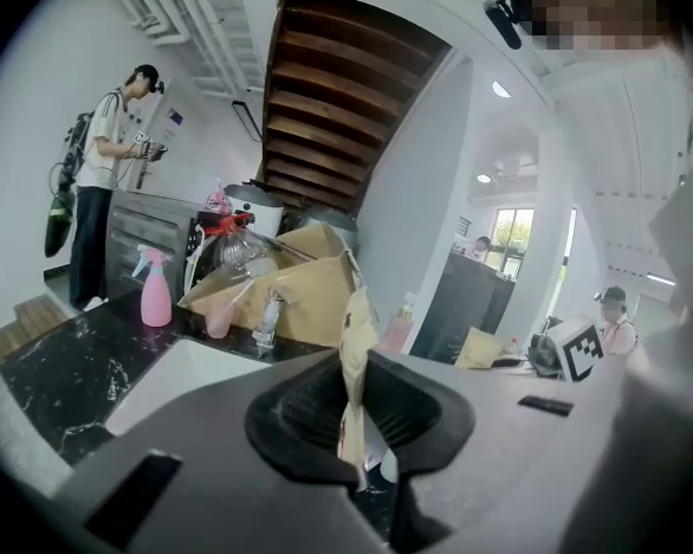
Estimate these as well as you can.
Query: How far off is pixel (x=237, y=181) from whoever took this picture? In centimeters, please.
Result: Approximately 276 cm.
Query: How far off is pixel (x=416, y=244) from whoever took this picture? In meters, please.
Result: It's about 0.97 m away.
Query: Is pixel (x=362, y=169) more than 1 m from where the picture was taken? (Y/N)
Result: Y
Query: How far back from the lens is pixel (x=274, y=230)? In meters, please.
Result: Maybe 1.43 m.
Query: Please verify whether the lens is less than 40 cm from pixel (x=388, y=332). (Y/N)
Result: N
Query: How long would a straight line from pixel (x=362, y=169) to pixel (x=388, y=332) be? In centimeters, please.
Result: 202 cm or so.
